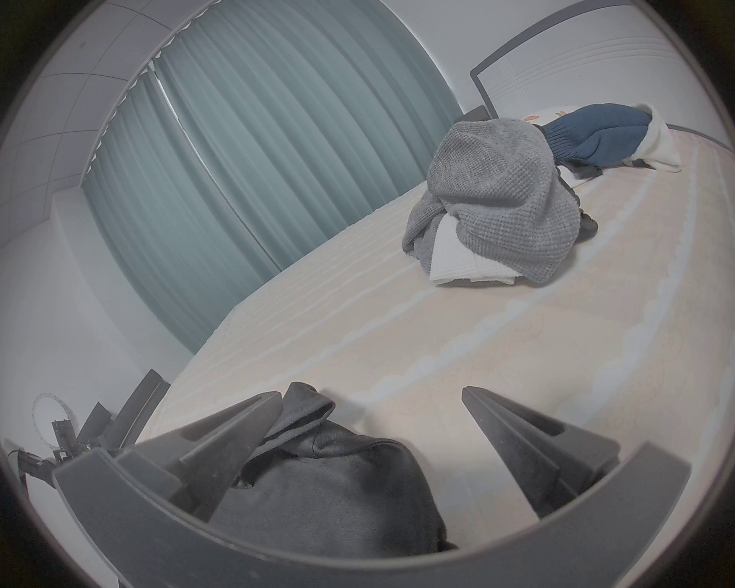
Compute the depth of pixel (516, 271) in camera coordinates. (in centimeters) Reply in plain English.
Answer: The depth is 12.7 centimeters.
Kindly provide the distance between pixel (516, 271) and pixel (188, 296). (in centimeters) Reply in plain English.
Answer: Around 220.2 centimeters, point to point.
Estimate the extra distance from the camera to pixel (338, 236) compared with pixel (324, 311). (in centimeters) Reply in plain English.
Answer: It's 64.7 centimeters farther away.
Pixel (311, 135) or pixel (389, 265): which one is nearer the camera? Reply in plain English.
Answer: Pixel (389, 265) is nearer.
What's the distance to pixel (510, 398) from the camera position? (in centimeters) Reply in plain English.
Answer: Pixel (510, 398) sits about 8.3 centimeters away.
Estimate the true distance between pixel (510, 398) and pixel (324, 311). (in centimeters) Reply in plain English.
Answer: About 26.1 centimeters apart.
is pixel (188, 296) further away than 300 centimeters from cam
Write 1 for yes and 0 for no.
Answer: 0
